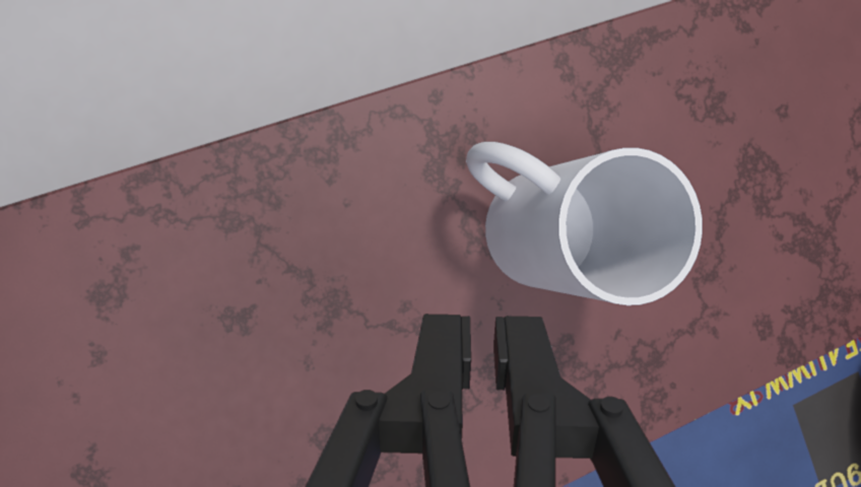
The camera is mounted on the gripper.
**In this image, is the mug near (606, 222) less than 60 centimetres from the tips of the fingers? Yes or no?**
yes

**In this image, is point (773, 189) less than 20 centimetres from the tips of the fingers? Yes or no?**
no

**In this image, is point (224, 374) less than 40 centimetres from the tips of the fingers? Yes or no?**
yes

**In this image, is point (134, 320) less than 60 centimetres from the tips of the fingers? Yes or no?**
yes

